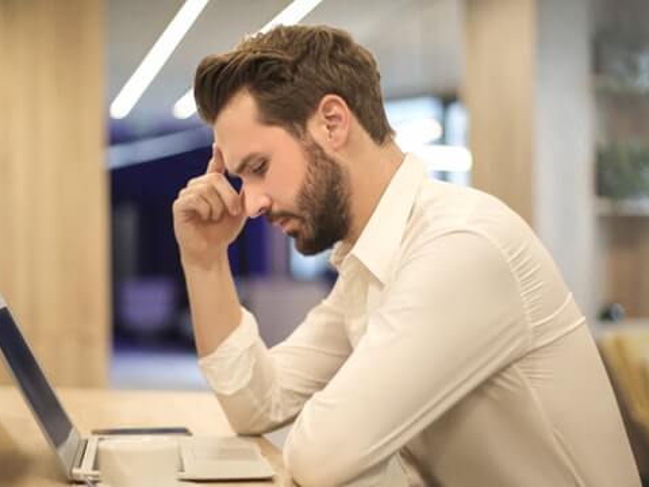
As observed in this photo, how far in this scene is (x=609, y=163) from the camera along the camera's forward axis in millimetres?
5034

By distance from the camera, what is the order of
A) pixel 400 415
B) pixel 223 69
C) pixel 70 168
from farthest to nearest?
pixel 70 168 > pixel 223 69 > pixel 400 415

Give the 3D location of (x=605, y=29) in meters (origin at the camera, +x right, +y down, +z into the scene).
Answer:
(1.43, -1.09, 5.18)

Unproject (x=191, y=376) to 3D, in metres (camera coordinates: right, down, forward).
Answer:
(-1.12, 1.12, 8.41)

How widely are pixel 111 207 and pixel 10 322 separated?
39.9 feet

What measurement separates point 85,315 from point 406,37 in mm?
3184

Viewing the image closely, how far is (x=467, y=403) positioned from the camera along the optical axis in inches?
56.0

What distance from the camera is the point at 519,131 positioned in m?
4.85

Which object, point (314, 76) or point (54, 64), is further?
point (54, 64)

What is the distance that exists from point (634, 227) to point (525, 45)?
1285 mm

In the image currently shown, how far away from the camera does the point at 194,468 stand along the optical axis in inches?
49.1

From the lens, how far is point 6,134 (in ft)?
13.8

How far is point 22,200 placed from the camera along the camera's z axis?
423cm

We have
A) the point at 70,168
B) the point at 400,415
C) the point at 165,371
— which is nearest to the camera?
the point at 400,415

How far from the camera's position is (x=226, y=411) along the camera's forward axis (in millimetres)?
1656

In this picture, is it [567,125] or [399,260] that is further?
[567,125]

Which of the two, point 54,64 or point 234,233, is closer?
point 234,233

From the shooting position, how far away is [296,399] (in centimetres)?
180

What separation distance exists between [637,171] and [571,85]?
0.53 m

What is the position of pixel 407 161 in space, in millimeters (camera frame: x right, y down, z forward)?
(136, -134, 1650)

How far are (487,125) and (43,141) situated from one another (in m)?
2.12

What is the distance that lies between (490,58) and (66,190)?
214cm

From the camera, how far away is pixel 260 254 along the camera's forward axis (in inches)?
434
